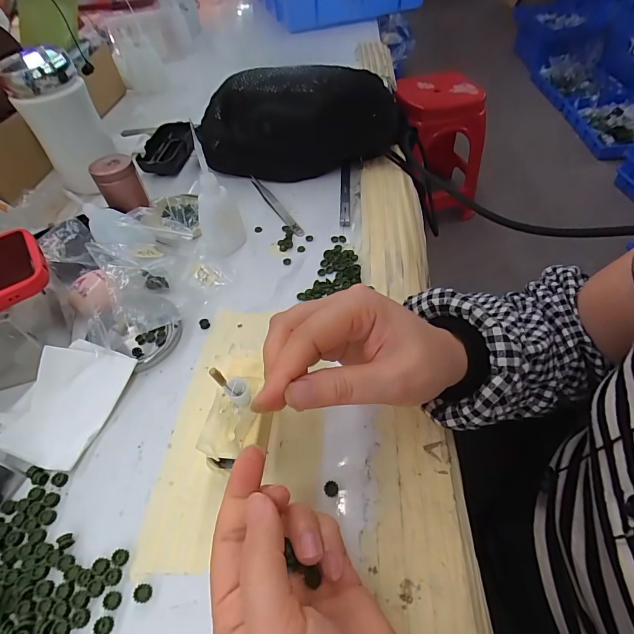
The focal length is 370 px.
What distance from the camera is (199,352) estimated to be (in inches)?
12.36

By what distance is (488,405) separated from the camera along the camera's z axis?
0.762 feet

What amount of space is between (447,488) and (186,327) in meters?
0.241

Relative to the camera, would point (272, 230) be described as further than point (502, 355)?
Yes

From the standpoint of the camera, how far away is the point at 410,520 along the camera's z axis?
22.7 cm

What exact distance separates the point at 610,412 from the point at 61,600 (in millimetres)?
349

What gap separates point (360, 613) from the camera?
0.171 metres

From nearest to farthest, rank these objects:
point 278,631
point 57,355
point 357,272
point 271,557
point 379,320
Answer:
1. point 278,631
2. point 271,557
3. point 379,320
4. point 57,355
5. point 357,272

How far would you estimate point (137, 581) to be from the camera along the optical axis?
21.5 centimetres

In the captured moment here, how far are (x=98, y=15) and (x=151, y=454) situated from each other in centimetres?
91.9

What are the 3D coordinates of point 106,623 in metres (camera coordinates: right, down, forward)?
(-0.114, 0.166, 0.202)

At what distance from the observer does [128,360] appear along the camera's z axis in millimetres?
297

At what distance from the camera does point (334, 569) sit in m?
0.176

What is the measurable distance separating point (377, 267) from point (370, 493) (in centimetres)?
20.2

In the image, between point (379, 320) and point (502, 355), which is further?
point (502, 355)

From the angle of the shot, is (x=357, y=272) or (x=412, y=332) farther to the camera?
(x=357, y=272)

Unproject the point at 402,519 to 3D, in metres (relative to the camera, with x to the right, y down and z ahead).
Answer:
(0.052, 0.124, 0.227)

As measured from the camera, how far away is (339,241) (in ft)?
1.280

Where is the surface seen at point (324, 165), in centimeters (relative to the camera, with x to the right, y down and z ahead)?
(1.0, -18.8, 46.2)

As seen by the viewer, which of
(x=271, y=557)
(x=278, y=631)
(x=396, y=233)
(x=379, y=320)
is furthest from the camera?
(x=396, y=233)

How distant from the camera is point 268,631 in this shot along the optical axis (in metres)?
0.134

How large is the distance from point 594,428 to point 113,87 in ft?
2.841

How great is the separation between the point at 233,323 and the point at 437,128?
4.329 ft
